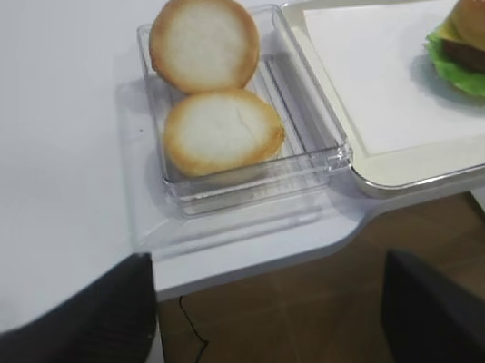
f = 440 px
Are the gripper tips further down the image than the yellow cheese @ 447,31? Yes.
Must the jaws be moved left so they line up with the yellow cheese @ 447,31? no
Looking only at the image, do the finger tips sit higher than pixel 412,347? Yes.
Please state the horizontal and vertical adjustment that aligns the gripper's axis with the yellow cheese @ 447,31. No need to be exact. Right by 17 cm, then up by 6 cm.
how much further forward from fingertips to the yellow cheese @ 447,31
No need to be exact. Roughly 32 cm.
